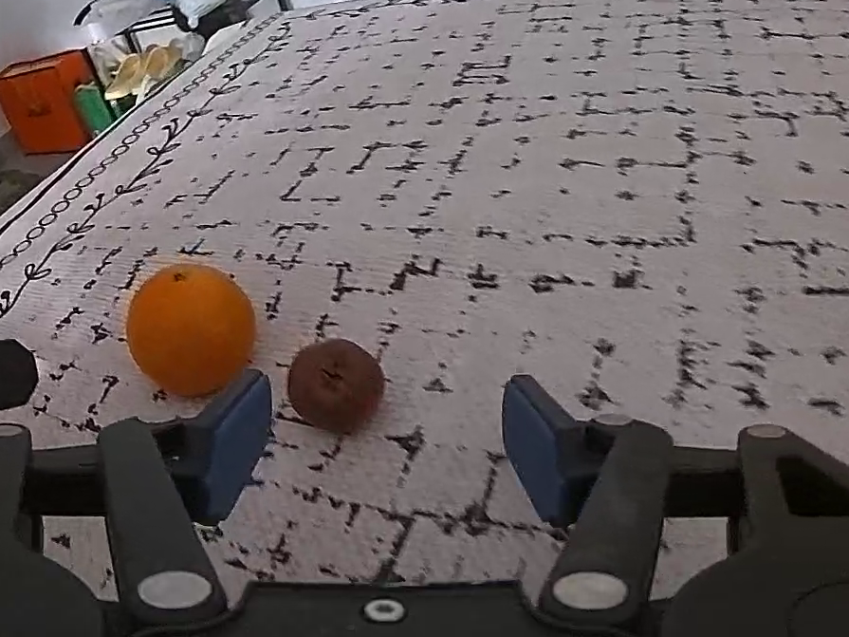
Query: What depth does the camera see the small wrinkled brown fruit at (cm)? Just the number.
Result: 18.5
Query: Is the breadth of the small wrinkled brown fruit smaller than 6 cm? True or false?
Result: True
